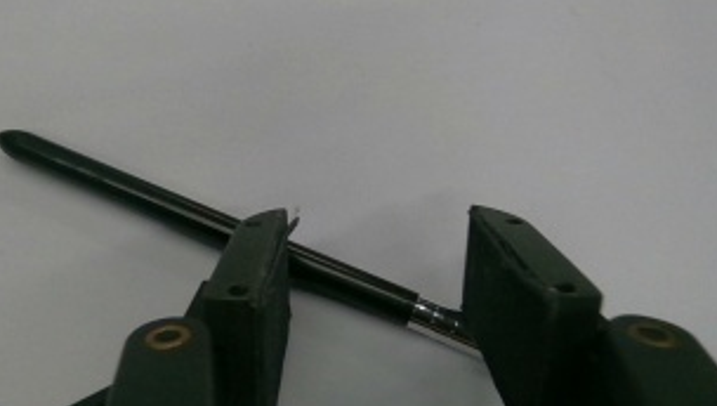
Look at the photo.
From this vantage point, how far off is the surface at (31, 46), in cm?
Roughly 13.1 centimetres.
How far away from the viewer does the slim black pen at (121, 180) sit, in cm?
Looks like 11.3 centimetres.
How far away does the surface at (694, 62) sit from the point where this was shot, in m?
0.159 metres, roughly.
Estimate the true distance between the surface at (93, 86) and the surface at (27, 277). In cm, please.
Straight line: 5.2 centimetres.
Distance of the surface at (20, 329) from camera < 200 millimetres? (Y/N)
Y
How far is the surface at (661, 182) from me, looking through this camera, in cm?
Around 13.7 centimetres.
